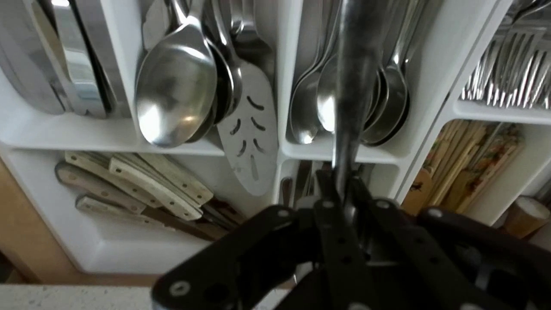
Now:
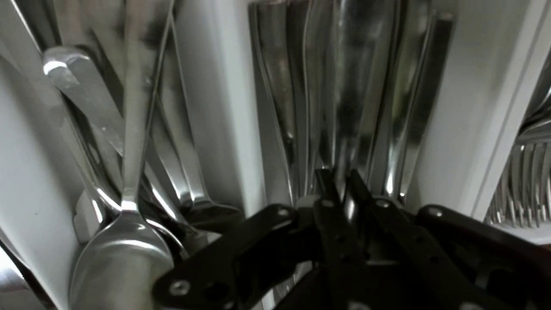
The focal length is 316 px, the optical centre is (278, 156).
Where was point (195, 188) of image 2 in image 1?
[246, 16]
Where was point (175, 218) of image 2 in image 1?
[225, 40]
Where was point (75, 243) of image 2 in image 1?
[141, 47]
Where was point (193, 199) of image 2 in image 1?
[242, 27]
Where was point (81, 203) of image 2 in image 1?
[151, 11]
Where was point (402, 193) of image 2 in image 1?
[406, 60]
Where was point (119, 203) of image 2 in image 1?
[185, 14]
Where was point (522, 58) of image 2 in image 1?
out of view
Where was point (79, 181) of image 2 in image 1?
out of view
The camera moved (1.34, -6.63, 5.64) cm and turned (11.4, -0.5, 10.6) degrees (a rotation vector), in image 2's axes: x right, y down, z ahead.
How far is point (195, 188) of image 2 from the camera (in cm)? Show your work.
In image 1: (246, 16)
Lens distortion: small
Corrected for the turn = (246, 16) rotated by (-11.4, 0.5, -10.6) degrees = (233, 93)
Parallax in y = 93 - 188 = -95 px
Pixels from centre = 93 - 156 = -63 px
Depth = (focal length * move down - pixels from centre * move ahead) / parallax = (316 * (-6.63) - (-63) * 5.64) / (-95) = (-2095.08 - (-355.32)) / (-95) = -1739.76 / (-95) = 18.3 cm
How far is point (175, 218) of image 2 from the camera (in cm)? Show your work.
In image 1: (225, 40)
Lens distortion: small
Corrected for the turn = (225, 40) rotated by (-11.4, 0.5, -10.6) degrees = (216, 118)
Parallax in y = 118 - 218 = -100 px
Pixels from centre = 118 - 156 = -38 px
Depth = (focal length * move down - pixels from centre * move ahead) / parallax = (316 * (-6.63) - (-38) * 5.64) / (-100) = (-2095.08 - (-214.32)) / (-100) = -1880.76 / (-100) = 18.8 cm
